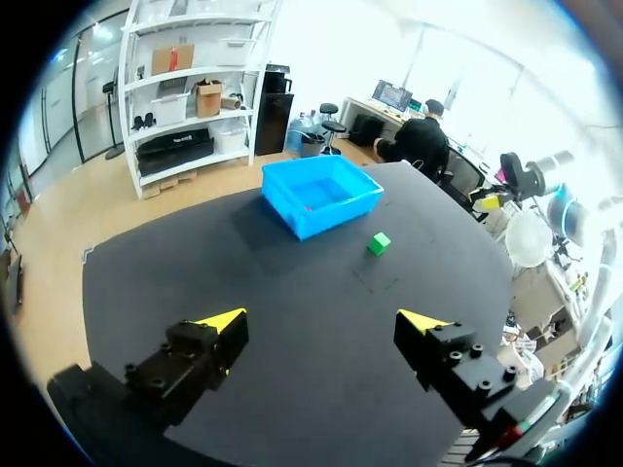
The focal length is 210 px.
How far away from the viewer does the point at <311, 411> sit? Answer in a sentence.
The point at <311, 411> appears at a camera distance of 187 mm.

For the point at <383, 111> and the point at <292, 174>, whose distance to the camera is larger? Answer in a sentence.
Out of the point at <383, 111> and the point at <292, 174>, the one further from the camera is the point at <383, 111>.

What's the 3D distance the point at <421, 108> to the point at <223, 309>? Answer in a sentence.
Measured in 3D, the distance from the point at <421, 108> to the point at <223, 309> is 3536 mm.

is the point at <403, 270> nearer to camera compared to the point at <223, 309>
No.

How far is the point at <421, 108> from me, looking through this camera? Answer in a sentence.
The camera sees the point at <421, 108> at a depth of 2475 mm.

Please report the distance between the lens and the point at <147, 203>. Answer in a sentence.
From the viewpoint of this photo, the point at <147, 203> is 1160 mm away.

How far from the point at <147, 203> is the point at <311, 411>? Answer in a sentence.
distance from the point at <311, 411> to the point at <147, 203> is roughly 1727 mm

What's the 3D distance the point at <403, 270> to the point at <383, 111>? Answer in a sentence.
The actual distance between the point at <403, 270> and the point at <383, 111> is close to 2623 mm.

